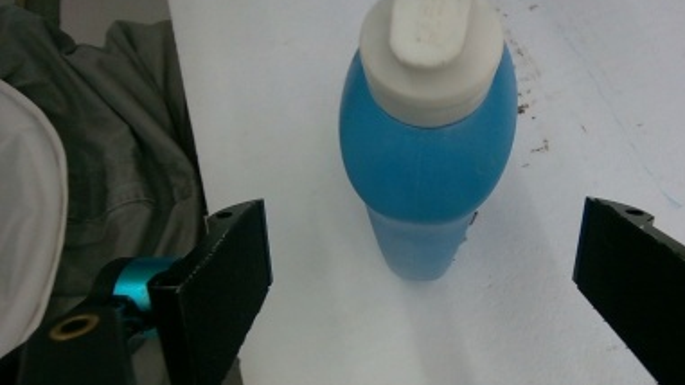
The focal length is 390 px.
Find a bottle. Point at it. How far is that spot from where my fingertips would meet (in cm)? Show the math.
Where the fingertips would meet: at (411, 218), depth ≈ 11.2 cm
Bottle: at (427, 116), depth ≈ 8.7 cm
Forward = object depth − fingertip depth = 8.7 − 11.2 = -2.5 cm
Right of the fingertips ≈ 0.1 cm
Down from the fingertips ≈ -2.4 cm
Total distance = √(forward² + right² + down²) = √((-2.5)² + 0.1² + (-2.4)²) = 3.5 cm
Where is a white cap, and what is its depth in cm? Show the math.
Location: (432, 31)
Edge pixels: (362, 55), (500, 55)
Span in pixels = 500 − 362 = 138 px
Actual span ≈ 2.9 cm
Depth = focal length × actual span ÷ span in pixels = 390 × 2.9 ÷ 138 = 8.2 cm
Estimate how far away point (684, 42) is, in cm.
29.4
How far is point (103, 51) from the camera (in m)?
0.344
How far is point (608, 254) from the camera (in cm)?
9.0
